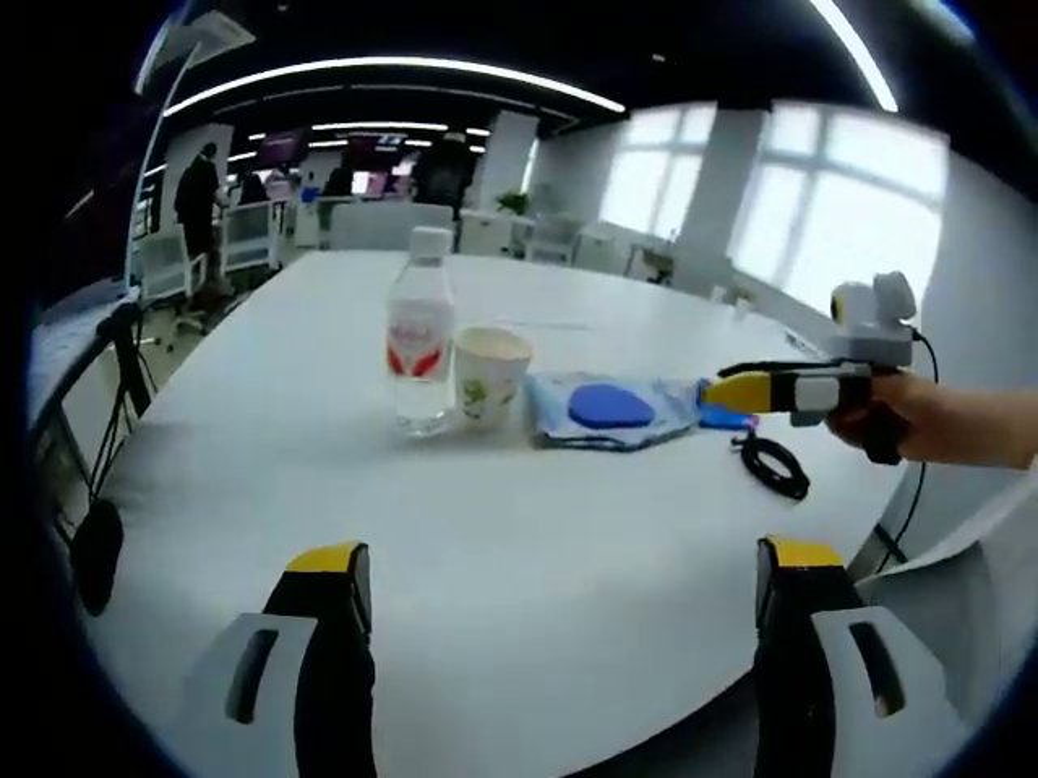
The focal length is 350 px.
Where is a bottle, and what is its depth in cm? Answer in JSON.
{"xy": [419, 336], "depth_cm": 24.0}
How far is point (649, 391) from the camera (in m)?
0.438
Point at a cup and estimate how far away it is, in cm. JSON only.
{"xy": [498, 371], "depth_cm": 28.6}
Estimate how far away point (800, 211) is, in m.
1.784
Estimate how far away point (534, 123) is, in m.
4.306
